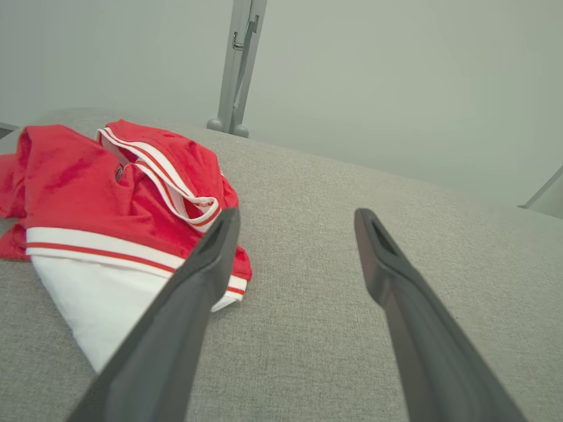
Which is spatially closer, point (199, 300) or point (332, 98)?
point (199, 300)

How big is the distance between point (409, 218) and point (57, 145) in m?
0.370

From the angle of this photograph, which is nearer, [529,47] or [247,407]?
[247,407]

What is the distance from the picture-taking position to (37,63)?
2.008 ft

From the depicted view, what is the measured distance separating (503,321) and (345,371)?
187 mm

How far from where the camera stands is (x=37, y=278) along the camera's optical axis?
198mm

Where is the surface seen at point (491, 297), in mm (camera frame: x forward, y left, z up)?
(295, -224, -92)

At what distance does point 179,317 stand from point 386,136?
0.760m

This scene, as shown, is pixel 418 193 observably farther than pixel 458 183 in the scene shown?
No

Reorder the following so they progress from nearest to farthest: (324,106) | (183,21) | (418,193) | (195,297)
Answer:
(195,297) < (418,193) < (183,21) < (324,106)

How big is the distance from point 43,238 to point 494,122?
0.900 metres

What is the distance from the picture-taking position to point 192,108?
0.679 meters

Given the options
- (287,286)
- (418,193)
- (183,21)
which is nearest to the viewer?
(287,286)

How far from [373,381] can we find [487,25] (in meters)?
0.722

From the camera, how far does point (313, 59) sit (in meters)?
0.613

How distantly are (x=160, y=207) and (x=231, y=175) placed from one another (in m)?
0.137

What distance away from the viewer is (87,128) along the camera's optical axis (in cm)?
34.2

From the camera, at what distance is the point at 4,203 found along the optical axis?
19.8 cm

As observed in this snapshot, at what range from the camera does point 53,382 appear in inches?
6.44

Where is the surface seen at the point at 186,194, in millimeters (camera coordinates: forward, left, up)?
(213, 70, 12)

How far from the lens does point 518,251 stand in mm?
380

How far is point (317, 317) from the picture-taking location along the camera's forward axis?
0.750 feet

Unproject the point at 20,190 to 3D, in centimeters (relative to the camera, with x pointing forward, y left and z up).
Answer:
(19.1, 17.6, 1.4)
